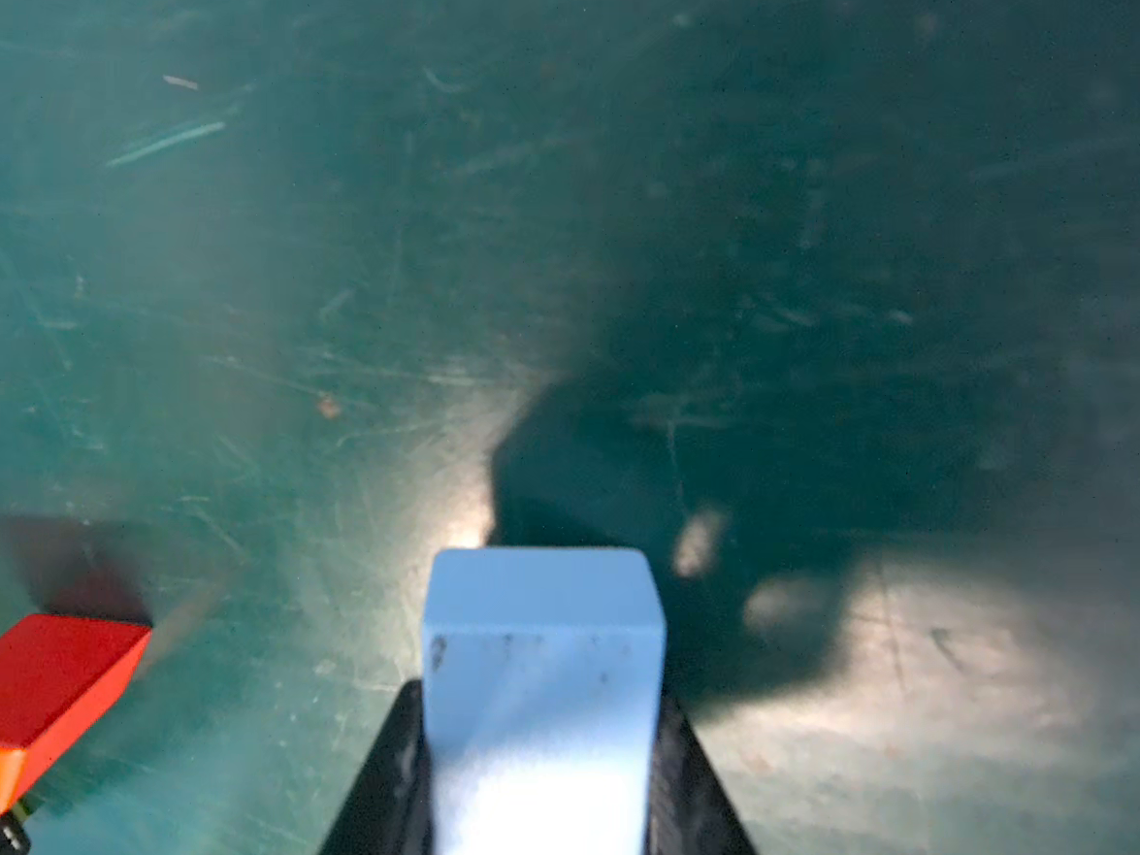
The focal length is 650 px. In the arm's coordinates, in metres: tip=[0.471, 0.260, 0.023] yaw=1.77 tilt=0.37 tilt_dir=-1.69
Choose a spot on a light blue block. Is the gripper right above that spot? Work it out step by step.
Light blue block: pixel (544, 623)
Going straight down, the gripper lands at: (537, 758)
Offset right in the image ≈ 0.003 m
Offset up in the image ≈ 0.030 m
Image right, in the arm's axes = (cos(yaw), sin(yaw)) = (cos(1.77), sin(1.77)) = (-0.198, 0.980)
Image up, in the arm's axes = (-sin(yaw), cos(yaw)) = (-0.980, -0.198)
Move = offset right × image right + offset up × image up = 0.003 × (-0.198, 0.980) + 0.030 × (-0.980, -0.198) = (-0.030, -0.003) m
Target = tip + move = (0.471, 0.260) + (-0.030, -0.003) = (0.441, 0.257) m
Distance to move = √((-0.030)² + (-0.003)²) = 0.030 m
Lined up (within 0.02 m)? 0.030 ≥ 0.02, so no
